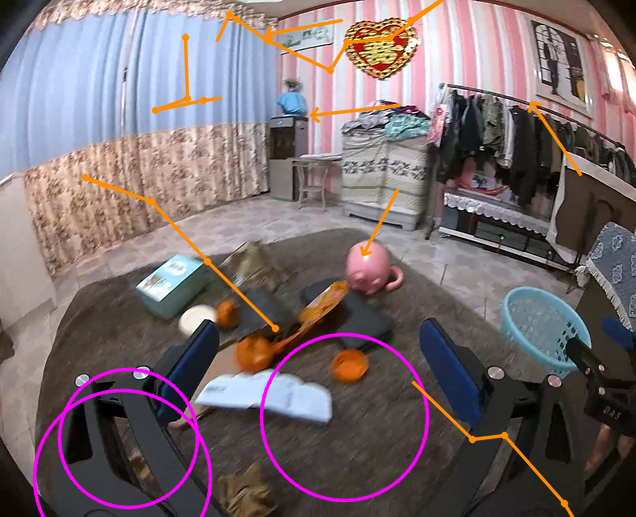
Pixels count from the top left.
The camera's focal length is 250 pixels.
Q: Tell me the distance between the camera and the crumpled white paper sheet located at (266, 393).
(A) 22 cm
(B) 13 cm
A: A
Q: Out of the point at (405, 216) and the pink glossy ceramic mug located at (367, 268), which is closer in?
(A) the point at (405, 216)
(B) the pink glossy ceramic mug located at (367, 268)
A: B
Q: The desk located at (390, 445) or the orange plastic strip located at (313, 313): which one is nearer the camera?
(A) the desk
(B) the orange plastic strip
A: A
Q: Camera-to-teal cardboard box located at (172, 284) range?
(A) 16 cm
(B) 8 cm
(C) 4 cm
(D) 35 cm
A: D
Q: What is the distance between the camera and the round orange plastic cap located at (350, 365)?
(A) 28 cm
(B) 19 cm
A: A
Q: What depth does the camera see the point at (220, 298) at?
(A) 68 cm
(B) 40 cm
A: B
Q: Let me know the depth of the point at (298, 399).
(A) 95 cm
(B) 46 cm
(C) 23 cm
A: C
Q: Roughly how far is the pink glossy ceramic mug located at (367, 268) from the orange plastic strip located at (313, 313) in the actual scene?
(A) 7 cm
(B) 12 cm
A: B
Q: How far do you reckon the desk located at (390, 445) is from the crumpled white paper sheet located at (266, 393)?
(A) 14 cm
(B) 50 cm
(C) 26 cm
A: A
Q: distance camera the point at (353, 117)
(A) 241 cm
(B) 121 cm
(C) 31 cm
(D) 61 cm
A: A
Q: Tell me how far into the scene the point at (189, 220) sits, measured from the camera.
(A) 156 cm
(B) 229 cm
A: B
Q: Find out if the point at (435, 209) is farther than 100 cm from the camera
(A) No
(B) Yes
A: B
